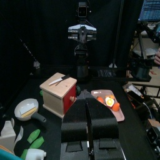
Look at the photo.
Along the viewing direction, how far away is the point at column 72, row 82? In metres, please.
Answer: Approx. 0.58 meters.
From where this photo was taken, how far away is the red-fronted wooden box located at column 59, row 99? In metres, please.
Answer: Approx. 0.51 meters.
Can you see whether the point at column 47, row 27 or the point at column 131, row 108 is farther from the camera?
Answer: The point at column 47, row 27.
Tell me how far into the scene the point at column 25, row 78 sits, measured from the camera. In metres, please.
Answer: Approx. 0.83 meters.
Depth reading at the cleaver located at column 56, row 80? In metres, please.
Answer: Approx. 0.59 meters.
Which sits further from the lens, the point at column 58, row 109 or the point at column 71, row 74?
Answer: The point at column 71, row 74.
